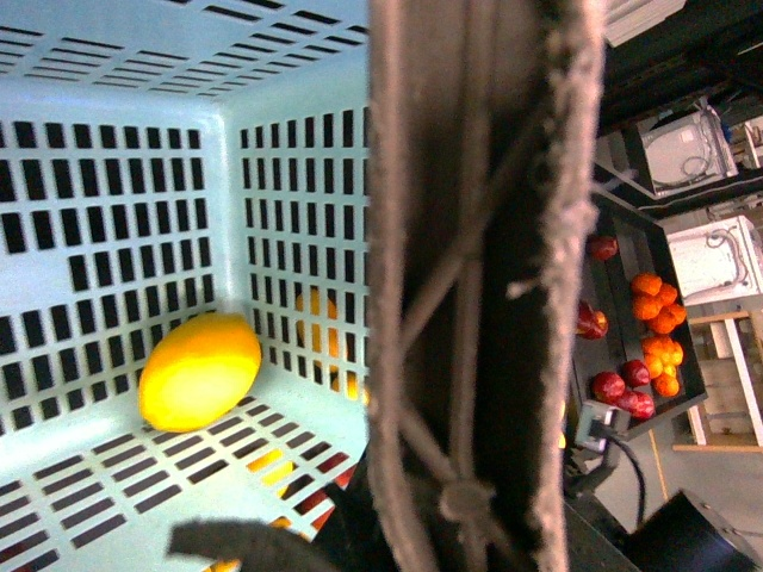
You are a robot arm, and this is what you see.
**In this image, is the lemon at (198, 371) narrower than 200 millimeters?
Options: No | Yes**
Yes

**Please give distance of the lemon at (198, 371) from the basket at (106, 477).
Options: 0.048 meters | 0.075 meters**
0.075 meters

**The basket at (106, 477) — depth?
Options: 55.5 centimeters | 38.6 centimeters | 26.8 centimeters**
26.8 centimeters

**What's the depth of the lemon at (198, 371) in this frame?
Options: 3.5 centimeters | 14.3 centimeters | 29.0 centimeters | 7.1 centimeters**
29.0 centimeters

